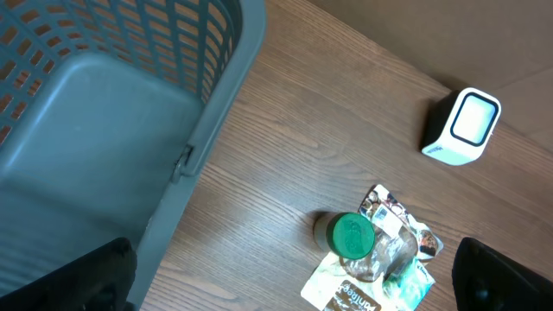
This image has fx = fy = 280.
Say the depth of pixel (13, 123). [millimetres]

~385mm.

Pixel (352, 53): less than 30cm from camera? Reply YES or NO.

NO.

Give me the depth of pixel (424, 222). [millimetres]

~522mm.

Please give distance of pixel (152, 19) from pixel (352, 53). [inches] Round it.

~15in.

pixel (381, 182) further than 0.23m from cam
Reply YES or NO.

YES.

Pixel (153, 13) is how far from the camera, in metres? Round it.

~0.33m.

